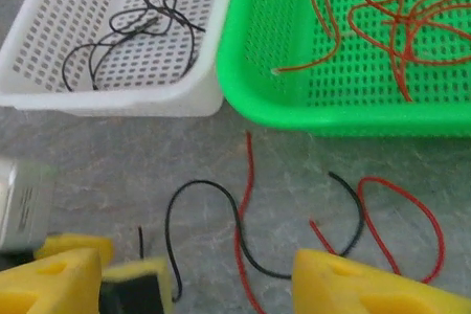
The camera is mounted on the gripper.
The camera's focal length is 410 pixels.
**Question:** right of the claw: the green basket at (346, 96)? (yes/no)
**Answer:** Yes

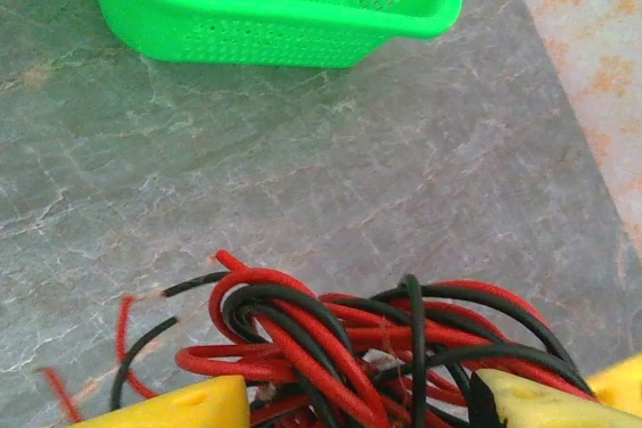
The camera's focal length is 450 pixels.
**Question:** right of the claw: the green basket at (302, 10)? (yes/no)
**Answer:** No

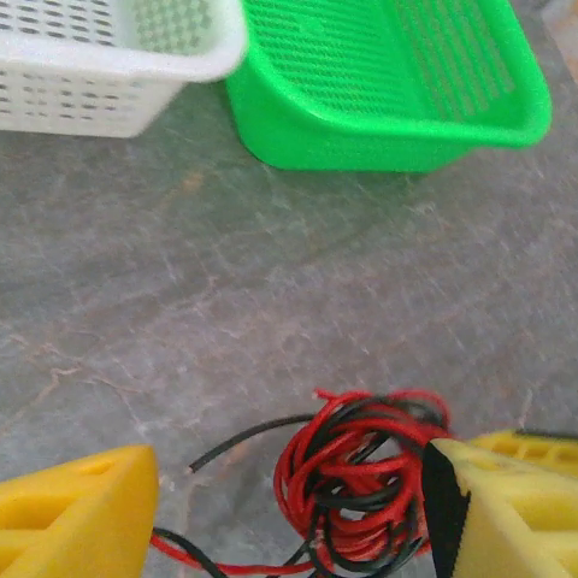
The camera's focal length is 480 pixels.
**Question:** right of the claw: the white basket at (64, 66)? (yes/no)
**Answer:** No

